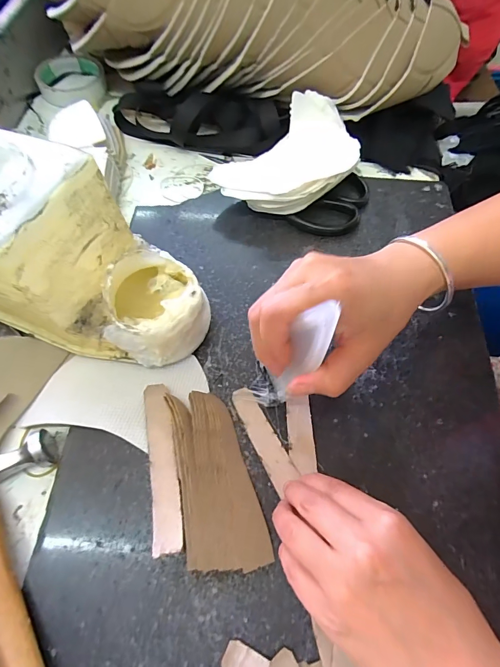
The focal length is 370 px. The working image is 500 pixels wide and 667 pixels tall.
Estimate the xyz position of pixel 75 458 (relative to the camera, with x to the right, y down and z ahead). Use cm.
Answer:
(-13.0, 9.3, 27.4)

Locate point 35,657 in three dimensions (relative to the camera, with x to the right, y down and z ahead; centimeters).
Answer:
(-12.3, 18.5, 21.1)

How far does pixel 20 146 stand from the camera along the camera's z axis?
0.254 meters

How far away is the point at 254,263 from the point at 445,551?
0.909 ft

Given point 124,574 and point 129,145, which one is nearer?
point 124,574

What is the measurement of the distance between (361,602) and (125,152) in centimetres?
48.8

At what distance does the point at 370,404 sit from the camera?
301 mm

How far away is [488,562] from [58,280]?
0.352 m

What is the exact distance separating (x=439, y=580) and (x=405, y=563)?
21 millimetres

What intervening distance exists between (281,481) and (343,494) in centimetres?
6.0

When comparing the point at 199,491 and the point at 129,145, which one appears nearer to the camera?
the point at 199,491

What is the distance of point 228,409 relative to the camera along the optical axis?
293 mm

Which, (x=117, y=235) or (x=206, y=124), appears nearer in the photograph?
(x=117, y=235)

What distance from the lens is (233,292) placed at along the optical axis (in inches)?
13.56

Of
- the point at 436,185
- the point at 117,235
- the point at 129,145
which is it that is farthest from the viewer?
the point at 129,145

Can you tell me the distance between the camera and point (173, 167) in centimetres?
44.5

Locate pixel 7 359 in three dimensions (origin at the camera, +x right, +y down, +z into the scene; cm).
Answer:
(-20.0, 2.2, 30.5)

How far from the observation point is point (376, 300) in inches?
8.32

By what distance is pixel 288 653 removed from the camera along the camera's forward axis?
21.8 cm

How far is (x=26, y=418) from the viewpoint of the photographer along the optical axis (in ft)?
0.964

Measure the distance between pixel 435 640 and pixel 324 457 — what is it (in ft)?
0.407

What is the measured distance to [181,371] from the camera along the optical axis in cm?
30.3

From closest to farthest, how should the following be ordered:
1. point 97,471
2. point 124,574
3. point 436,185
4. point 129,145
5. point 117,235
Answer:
1. point 124,574
2. point 97,471
3. point 117,235
4. point 436,185
5. point 129,145
